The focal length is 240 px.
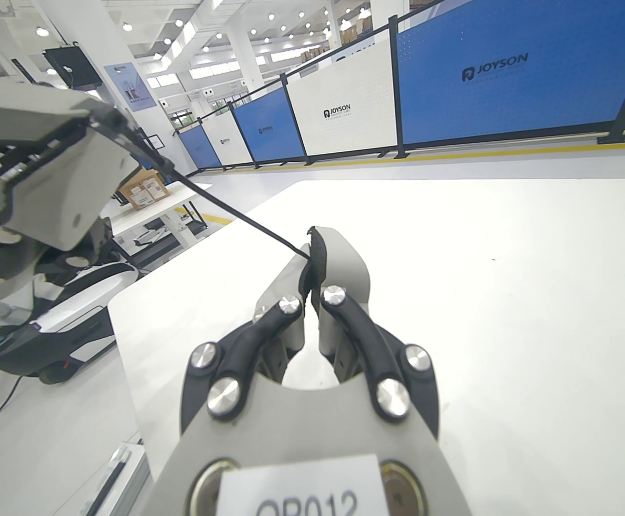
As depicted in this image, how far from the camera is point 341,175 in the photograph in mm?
2395

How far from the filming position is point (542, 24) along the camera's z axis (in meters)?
1.368

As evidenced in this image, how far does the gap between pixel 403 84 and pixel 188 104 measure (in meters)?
5.252

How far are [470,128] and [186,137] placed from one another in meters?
4.995

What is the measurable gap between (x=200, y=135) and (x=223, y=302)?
492.2 cm

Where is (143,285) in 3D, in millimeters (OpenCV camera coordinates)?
(-364, 82, 449)

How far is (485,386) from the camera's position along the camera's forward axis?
171 mm

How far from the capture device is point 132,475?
708 mm

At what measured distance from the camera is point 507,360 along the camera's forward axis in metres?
0.180

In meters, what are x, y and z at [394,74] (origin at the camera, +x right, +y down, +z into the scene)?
(0.705, -1.571, 2.004)

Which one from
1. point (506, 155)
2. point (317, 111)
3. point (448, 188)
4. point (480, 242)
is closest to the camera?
point (480, 242)

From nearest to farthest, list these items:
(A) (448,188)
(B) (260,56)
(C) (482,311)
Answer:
(C) (482,311)
(A) (448,188)
(B) (260,56)

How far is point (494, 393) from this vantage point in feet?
0.545

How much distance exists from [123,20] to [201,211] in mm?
5109

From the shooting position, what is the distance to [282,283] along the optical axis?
0.096 meters

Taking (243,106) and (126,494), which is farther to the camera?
(243,106)

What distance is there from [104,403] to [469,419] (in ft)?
5.420

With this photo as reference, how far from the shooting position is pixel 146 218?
1236 millimetres

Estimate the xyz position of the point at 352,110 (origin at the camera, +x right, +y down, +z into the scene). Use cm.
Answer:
(38.8, -150.4, 242.9)

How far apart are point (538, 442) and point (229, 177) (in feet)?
14.025

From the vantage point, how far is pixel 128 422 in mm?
964

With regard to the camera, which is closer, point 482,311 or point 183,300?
point 482,311

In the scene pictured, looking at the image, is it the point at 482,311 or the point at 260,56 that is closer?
the point at 482,311
